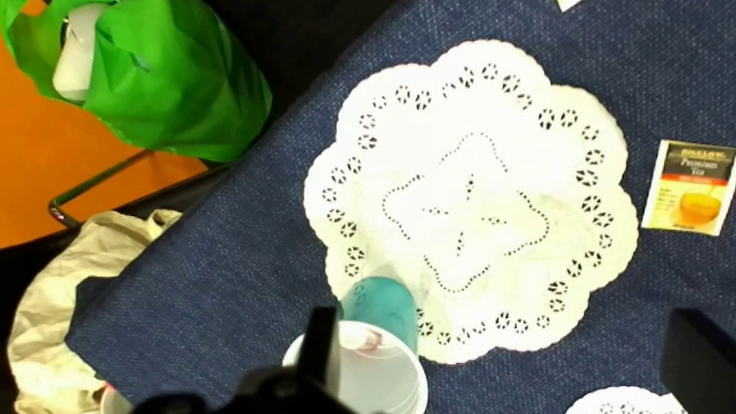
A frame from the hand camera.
- What does the doily at x=467, y=200 measure across? Roughly is fine.
- 238 millimetres.
- What's the distance from my viewpoint to the doily at x=467, y=200? Roughly is fine.
- 461 millimetres.
